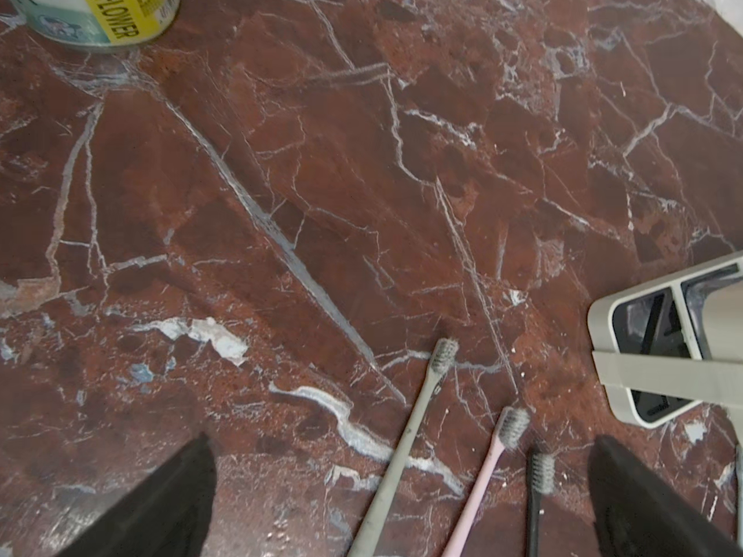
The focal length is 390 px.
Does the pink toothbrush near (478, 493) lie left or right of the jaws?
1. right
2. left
1
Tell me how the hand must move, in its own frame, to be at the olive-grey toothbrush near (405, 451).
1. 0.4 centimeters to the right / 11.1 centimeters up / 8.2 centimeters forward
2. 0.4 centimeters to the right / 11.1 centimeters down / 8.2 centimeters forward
2
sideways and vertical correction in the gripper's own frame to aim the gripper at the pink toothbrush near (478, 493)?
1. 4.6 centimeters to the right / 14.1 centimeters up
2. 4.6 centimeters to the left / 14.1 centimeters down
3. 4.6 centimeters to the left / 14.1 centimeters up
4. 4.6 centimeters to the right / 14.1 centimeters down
4
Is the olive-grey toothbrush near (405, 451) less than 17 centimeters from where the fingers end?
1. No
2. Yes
2
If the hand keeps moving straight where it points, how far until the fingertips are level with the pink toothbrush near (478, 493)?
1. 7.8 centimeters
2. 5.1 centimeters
1
